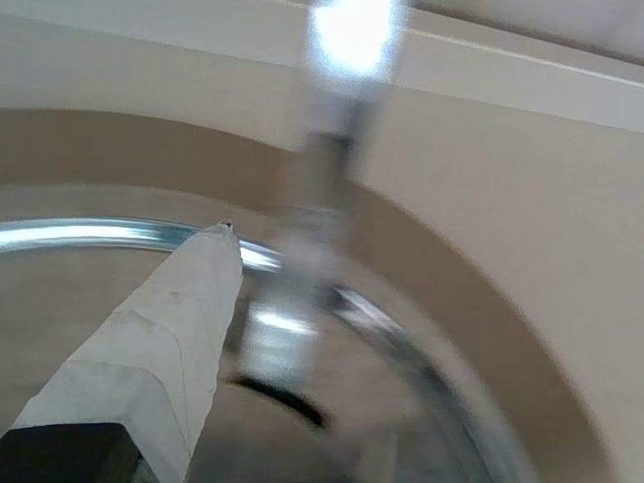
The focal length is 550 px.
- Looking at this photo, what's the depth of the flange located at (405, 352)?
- 0.173 metres, roughly.
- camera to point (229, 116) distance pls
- That's 0.207 metres.
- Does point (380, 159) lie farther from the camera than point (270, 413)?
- Yes
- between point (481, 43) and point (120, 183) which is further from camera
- Point (481, 43), it's more distant.
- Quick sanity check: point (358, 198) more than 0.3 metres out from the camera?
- No
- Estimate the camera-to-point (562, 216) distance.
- It's roughly 0.224 metres from the lens.
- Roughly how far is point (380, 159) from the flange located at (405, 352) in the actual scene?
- It comes to 0.080 metres.
